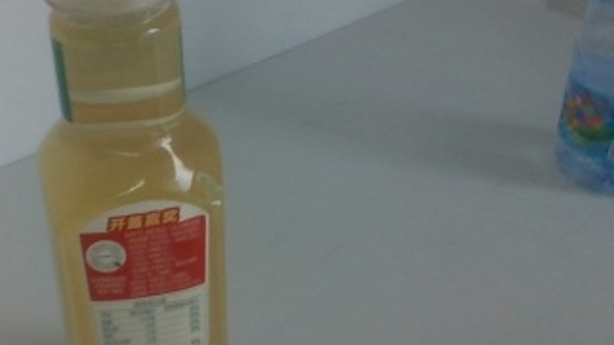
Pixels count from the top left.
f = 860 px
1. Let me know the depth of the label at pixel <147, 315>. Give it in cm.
29.7 centimeters.
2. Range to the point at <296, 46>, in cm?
69.7 centimeters.
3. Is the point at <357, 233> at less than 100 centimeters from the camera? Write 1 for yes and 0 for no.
1
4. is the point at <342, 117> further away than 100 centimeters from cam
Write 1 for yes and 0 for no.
0
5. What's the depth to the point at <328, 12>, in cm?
68.5 centimeters.
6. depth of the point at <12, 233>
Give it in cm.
48.4 centimeters.
